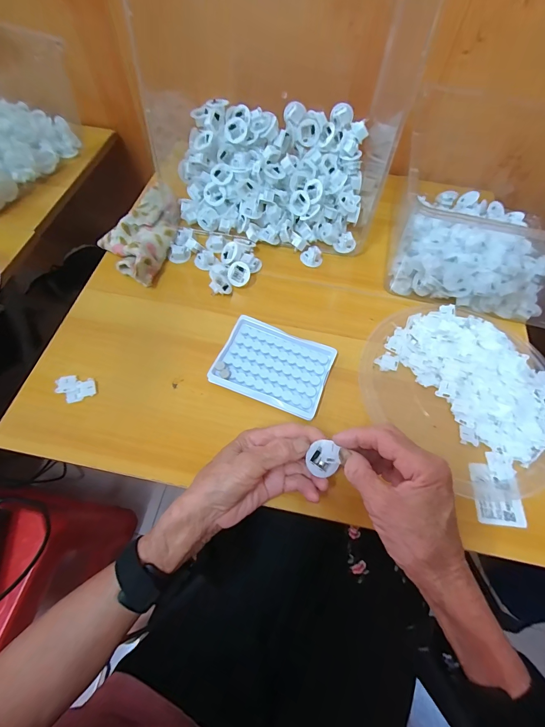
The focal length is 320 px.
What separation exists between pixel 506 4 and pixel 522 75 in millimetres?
92

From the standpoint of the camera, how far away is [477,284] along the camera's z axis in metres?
0.409

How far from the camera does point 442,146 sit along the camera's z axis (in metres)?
0.529

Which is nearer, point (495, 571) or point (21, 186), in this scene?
point (21, 186)

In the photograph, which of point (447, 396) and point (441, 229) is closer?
point (447, 396)

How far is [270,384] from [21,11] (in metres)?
1.067

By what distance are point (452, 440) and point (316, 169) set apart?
39.9 centimetres

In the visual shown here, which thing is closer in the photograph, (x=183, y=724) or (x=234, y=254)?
(x=183, y=724)

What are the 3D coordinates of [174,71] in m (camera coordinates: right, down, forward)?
(-0.138, -0.412, 0.456)

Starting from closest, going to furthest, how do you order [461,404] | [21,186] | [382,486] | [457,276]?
[382,486] < [461,404] < [457,276] < [21,186]

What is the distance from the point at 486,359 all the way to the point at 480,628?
27.8cm

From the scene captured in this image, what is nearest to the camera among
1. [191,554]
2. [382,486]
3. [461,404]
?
[382,486]

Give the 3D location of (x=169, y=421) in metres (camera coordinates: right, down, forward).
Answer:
(-0.112, 0.062, 0.351)

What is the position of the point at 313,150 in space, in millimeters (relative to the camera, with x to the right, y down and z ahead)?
(58, -297, 450)

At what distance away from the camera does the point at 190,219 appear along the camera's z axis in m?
0.469

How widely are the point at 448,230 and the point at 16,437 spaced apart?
1.867ft

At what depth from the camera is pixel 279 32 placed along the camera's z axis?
0.447 metres

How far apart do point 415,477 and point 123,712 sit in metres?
0.333

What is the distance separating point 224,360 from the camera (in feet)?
1.245

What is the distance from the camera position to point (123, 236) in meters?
0.440

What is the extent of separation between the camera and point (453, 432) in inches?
14.23

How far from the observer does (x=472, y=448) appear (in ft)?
1.157

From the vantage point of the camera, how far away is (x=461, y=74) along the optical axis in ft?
1.453
